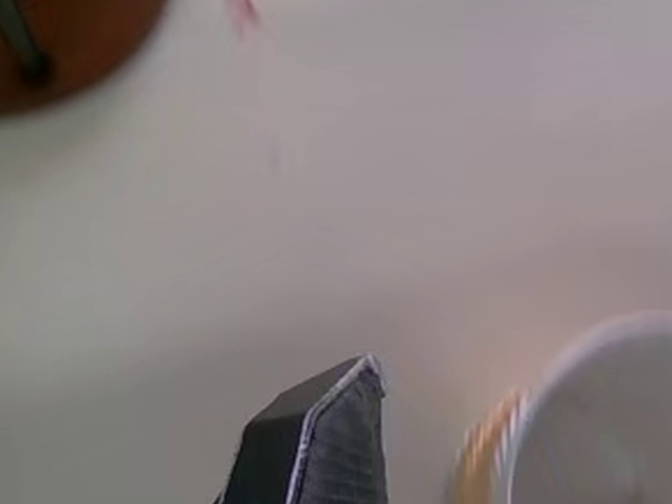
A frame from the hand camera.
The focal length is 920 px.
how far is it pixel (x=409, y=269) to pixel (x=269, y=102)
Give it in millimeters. 58
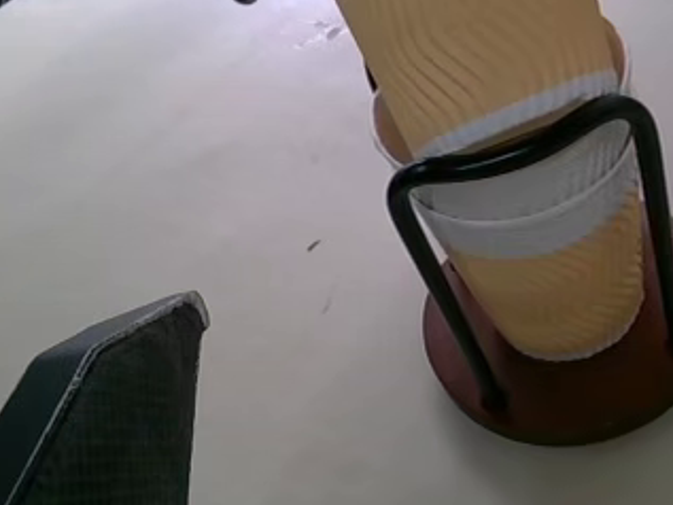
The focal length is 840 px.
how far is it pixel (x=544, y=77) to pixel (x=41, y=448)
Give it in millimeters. 153
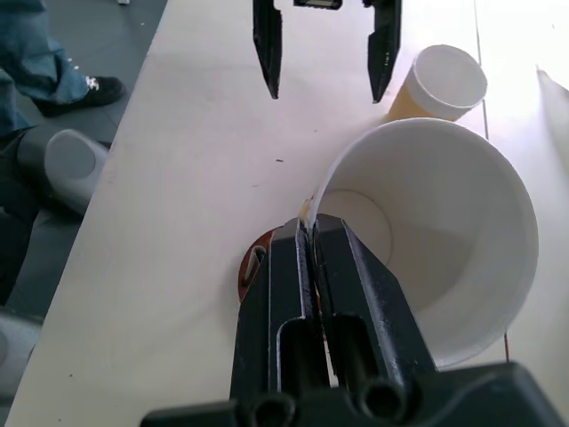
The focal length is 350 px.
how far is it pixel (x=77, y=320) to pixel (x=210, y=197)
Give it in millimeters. 141
